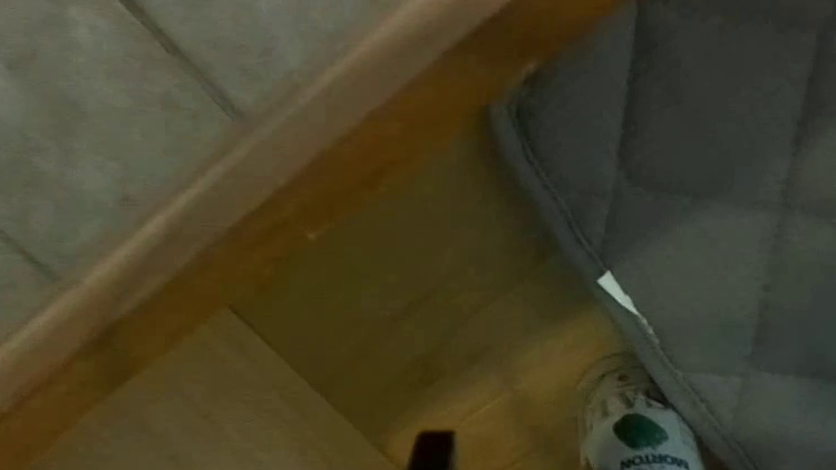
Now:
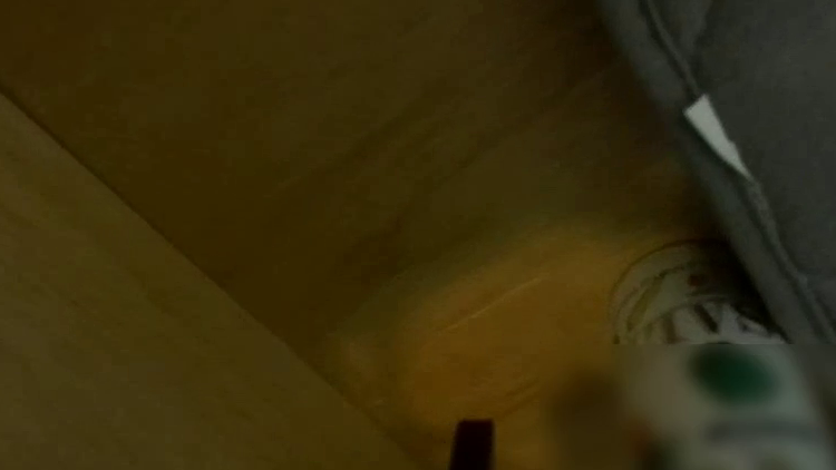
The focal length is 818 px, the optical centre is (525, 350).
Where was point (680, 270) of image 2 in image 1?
[612, 372]
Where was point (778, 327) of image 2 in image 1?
[671, 404]
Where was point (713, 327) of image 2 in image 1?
[630, 406]
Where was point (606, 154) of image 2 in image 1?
[561, 303]
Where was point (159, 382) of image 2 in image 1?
[288, 452]
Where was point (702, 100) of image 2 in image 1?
[607, 274]
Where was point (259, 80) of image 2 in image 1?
[353, 268]
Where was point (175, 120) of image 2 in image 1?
[301, 293]
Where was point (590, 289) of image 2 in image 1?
[558, 387]
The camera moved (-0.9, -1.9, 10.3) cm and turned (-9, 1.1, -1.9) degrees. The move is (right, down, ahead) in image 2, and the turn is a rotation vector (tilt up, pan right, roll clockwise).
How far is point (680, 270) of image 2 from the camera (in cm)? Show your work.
Match in image 1: (612, 372)
Lens distortion: small
Corrected for the turn = (612, 372) rotated by (9, -1.1, 1.9) degrees = (598, 246)
Disparity in x = 598 − 680 = -82 px
Pixels from centre = 598 − 525 = 73 px
Depth = (focal length × move right − pixels from centre × move ahead) ÷ disparity = (818 × (-0.9) − 73 × 10.3) ÷ (-82) = (-736.2 − 751.9) ÷ (-82) = -1488.1 ÷ (-82) = 18.1 cm
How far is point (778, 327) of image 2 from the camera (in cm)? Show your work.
Match in image 1: (671, 404)
Lens distortion: small
Corrected for the turn = (671, 404) rotated by (9, -1.1, 1.9) degrees = (655, 280)
Disparity in x = 655 − 778 = -123 px
Pixels from centre = 655 − 525 = 130 px
Depth = (focal length × move right − pixels from centre × move ahead) ÷ disparity = (818 × (-0.9) − 130 × 10.3) ÷ (-123) = (-736.2 − 1339) ÷ (-123) = -2075.2 ÷ (-123) = 16.9 cm
